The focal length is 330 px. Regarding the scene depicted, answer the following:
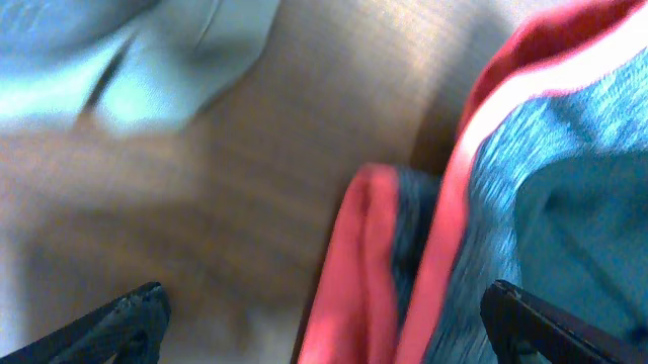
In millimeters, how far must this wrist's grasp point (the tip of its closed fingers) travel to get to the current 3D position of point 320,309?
20

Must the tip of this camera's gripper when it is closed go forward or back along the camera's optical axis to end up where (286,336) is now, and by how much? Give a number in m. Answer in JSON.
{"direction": "forward", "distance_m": 0.018}

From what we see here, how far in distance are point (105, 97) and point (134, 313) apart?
58 millimetres

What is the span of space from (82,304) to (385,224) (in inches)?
3.72

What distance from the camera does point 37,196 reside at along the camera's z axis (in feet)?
0.301

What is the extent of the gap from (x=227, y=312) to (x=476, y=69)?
15.4cm

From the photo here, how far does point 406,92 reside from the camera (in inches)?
5.64

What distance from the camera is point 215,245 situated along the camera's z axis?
0.108 metres

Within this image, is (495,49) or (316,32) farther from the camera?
(495,49)

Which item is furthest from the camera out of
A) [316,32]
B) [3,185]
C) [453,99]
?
[453,99]

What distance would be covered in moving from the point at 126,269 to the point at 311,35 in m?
0.105

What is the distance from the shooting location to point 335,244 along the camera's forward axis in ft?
0.385

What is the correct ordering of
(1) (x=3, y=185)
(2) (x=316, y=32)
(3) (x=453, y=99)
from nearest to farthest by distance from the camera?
(1) (x=3, y=185), (2) (x=316, y=32), (3) (x=453, y=99)

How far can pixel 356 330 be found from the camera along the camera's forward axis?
0.364ft

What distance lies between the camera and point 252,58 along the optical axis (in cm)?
11.3

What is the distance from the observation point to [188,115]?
0.338 ft

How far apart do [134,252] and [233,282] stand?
31mm

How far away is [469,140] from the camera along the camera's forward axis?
108 millimetres

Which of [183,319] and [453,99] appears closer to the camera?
[183,319]

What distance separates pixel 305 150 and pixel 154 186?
0.052m

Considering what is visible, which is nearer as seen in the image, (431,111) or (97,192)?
(97,192)

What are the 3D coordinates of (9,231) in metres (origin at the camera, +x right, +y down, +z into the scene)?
(-0.086, 0.013, 0.089)

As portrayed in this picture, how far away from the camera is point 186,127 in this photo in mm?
108

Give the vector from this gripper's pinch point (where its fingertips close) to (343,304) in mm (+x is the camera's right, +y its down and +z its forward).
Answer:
(7, 8, 17)

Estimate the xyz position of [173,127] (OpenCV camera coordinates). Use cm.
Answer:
(-5.0, -1.8, 10.6)

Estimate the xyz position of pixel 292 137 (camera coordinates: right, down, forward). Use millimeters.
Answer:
(-13, -17, 122)

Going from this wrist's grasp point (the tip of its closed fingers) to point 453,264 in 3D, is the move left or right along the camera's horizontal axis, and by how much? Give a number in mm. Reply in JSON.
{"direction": "right", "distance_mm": 39}
